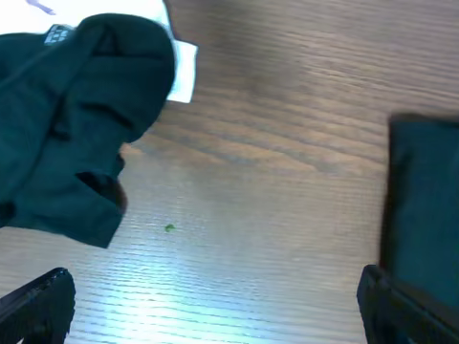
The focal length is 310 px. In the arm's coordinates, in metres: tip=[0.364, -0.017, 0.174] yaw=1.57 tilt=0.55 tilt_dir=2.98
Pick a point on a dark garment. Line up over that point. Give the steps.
Dark garment: at (448, 220)
Where the gripper would land: (187, 227)
Gap right in the picture ~ 0.227 m
Gap up in the picture ~ 0.010 m
Picture right, in the arm's axes = (cos(yaw), sin(yaw)) = (cos(1.57), sin(1.57)) = (0.001, 1.000)
Picture up, in the arm's axes = (-sin(yaw), cos(yaw)) = (-1.000, 0.001)
Move = gap right * picture right + gap up * picture up = 0.227 * (0.001, 1.000) + 0.010 * (-1.000, 0.001) = (-0.010, 0.227) m
Goal = tip + move = (0.364, -0.017) + (-0.010, 0.227) = (0.354, 0.210) m
Distance to move = sqrt((-0.010)**2 + 0.227**2) = 0.227 m
Lined up to begin with (within 0.02 m)? 0.227 >= 0.02, so no
